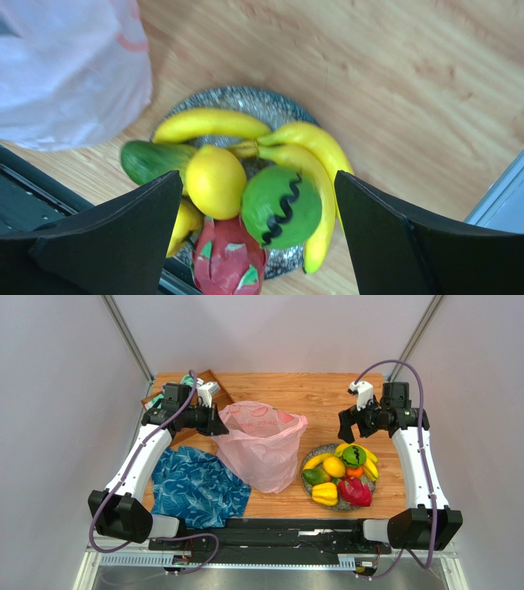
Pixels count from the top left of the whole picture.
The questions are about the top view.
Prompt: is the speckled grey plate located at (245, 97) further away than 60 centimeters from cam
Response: no

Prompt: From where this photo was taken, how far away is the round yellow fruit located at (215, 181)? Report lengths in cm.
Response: around 27.2 centimeters

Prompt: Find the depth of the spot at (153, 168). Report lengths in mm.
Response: around 294 millimeters

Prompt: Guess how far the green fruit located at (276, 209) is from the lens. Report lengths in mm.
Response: around 230 millimeters

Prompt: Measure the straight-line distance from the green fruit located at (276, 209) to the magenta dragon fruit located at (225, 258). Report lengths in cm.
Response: around 10.6 centimeters

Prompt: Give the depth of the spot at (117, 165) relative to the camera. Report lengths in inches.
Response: around 15.2 inches

